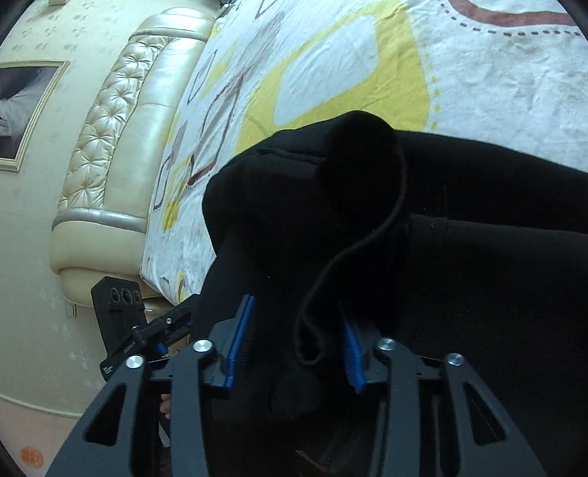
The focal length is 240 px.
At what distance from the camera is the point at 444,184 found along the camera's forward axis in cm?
8.6

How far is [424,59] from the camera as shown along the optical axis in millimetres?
106

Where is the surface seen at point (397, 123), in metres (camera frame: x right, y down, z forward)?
(0.063, -0.070, 0.123)

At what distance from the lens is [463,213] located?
8.0cm

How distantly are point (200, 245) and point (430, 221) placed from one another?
323 millimetres

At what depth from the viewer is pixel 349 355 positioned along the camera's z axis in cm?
7.9

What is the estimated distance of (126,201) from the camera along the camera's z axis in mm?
894

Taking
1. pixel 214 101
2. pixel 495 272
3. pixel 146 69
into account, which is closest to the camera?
pixel 495 272

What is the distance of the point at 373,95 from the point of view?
0.138 metres

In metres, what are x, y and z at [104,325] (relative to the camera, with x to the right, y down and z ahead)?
(-0.201, 0.092, 0.178)

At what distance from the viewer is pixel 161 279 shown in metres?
0.582

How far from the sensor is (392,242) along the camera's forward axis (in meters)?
0.098

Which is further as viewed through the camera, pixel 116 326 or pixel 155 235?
pixel 155 235

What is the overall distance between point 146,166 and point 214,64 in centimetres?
58.5

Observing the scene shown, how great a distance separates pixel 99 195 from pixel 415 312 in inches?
48.77

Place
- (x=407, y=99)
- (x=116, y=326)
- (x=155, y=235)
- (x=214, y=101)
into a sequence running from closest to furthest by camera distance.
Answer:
(x=407, y=99) → (x=116, y=326) → (x=214, y=101) → (x=155, y=235)

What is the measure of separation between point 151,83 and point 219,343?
4.794ft

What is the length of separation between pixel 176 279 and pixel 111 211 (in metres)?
0.745

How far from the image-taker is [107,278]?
0.207 meters

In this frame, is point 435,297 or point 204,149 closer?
point 435,297

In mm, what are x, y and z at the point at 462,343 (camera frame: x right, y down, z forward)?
(68, 42, 70)

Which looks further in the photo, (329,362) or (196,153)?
(196,153)

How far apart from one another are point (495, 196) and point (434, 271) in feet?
0.142
